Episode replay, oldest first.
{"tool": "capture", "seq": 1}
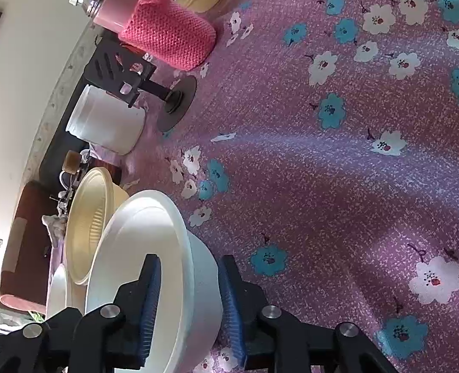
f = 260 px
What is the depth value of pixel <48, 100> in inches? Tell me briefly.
Maybe 53.5 inches.
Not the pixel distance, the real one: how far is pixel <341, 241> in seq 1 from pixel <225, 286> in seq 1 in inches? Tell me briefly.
They're about 2.5 inches apart.
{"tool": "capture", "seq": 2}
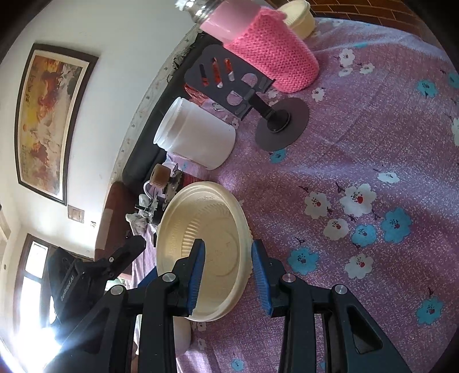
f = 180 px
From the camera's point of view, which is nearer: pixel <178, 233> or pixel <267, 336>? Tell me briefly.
Pixel <267, 336>, by the look of it.
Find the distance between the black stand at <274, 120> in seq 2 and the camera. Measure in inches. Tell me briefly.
Somewhere near 8.1 inches.
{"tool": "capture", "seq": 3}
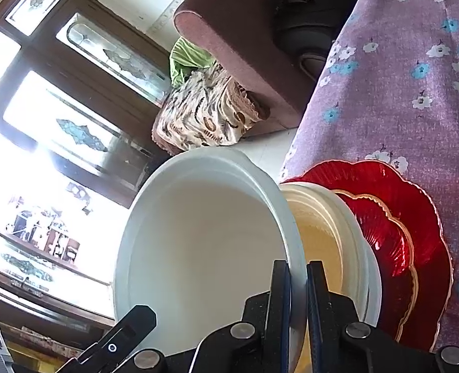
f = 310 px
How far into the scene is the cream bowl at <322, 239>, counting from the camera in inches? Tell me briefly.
I'd estimate 6.9 inches.
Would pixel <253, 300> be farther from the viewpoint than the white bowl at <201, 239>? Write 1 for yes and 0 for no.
0
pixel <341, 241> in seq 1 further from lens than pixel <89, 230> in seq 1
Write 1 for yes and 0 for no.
0
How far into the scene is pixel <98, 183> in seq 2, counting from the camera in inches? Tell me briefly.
That's 65.4 inches.
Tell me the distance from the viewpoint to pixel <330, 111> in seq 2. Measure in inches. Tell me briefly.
I'd say 5.6 inches.
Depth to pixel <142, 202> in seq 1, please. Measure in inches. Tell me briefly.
Roughly 7.2 inches.
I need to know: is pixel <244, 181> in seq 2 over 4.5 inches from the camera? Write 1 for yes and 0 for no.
1
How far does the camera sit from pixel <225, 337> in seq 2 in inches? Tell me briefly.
Approximately 6.2 inches.
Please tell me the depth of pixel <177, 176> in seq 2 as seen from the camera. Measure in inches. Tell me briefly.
Close to 10.3 inches.
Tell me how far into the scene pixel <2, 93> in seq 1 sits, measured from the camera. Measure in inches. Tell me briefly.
Estimated at 45.5 inches.
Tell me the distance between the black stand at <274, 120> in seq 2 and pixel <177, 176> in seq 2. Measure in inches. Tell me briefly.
About 6.4 inches apart.
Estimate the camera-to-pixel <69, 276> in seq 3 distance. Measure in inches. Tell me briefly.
99.8 inches from the camera.
